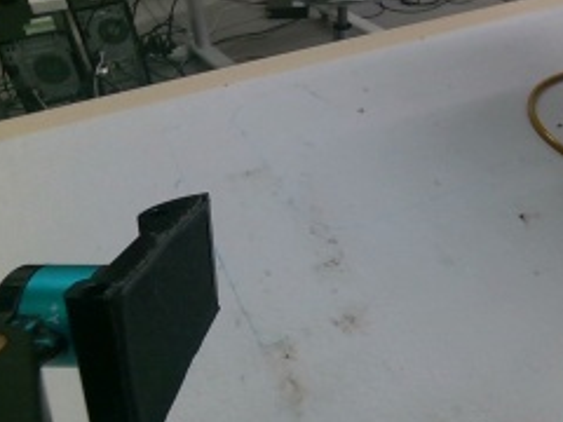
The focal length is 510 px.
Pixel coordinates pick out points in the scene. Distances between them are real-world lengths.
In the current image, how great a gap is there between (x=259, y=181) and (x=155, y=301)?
0.264m

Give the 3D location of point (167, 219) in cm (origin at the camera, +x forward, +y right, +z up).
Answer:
(9.1, -1.9, -0.1)

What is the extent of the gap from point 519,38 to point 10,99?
1.439 m

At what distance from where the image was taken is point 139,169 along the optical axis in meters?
0.364

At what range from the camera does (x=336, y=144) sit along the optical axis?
0.364m

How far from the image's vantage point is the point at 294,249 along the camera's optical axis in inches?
11.48

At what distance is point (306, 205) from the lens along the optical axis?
1.046 feet

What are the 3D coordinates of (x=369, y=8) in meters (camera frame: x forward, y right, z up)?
(2.185, 0.389, 0.891)

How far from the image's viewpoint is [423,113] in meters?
0.383

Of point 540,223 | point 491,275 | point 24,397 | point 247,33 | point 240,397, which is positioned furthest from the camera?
point 247,33

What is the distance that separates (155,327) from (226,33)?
215.7cm

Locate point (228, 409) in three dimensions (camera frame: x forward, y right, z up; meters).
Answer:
(0.226, -0.022, -0.086)

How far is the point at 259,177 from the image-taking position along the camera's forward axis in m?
0.344

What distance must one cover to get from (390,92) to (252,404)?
279mm

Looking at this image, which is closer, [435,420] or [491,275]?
[435,420]

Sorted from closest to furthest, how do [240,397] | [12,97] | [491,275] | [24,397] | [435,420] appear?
1. [24,397]
2. [435,420]
3. [240,397]
4. [491,275]
5. [12,97]

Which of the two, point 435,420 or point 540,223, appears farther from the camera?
point 540,223

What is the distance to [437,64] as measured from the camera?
0.440 metres

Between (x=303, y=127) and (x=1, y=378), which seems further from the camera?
(x=303, y=127)

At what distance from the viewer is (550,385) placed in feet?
0.695

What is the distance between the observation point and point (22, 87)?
139.5 cm

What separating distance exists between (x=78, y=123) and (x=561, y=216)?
35.9 cm
